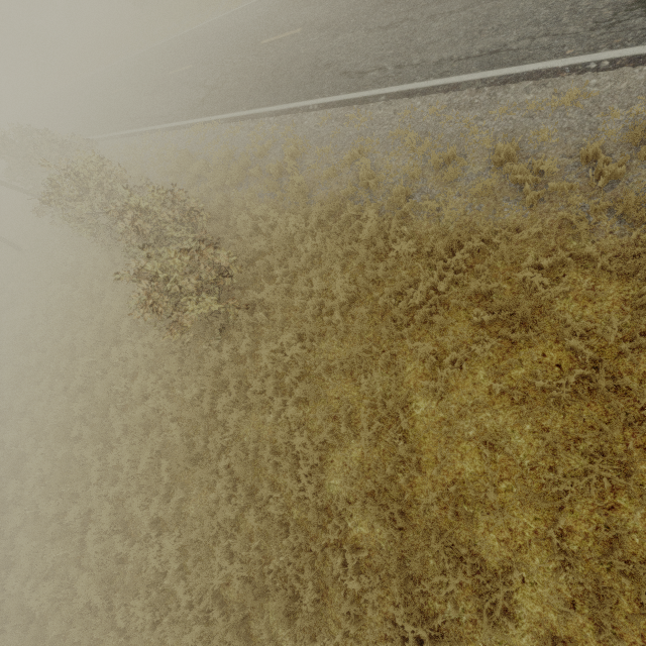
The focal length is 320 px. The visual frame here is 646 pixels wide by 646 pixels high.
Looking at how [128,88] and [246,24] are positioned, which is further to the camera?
[128,88]

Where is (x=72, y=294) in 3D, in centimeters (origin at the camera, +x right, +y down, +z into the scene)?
(-1077, -124, 1388)

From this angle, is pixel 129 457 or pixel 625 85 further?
pixel 129 457

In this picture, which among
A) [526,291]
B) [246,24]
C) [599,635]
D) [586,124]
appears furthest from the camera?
[246,24]

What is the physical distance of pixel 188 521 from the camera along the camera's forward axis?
7125 mm

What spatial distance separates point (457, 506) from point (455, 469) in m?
0.55

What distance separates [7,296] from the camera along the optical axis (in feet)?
59.5

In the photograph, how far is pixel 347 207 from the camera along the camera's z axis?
8.09 meters

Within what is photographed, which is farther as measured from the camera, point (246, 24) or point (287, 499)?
point (246, 24)

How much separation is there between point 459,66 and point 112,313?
13030mm

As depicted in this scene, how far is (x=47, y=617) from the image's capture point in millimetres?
8703

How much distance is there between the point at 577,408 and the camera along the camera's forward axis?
5.06m

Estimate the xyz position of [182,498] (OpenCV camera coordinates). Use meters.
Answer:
(-3.50, 4.36, 8.04)

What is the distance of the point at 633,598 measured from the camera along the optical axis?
3.98 m

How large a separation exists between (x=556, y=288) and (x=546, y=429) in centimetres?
228

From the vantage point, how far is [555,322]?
559cm

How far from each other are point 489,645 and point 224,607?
4955 mm

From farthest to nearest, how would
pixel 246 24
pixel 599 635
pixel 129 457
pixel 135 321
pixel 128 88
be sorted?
pixel 128 88, pixel 246 24, pixel 135 321, pixel 129 457, pixel 599 635

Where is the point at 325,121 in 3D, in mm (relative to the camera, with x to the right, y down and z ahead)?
(80, -6351, 10188)

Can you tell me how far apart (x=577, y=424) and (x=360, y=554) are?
163 inches

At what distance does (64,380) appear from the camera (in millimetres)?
12141

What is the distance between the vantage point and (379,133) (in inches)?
350

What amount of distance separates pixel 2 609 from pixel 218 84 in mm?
20231
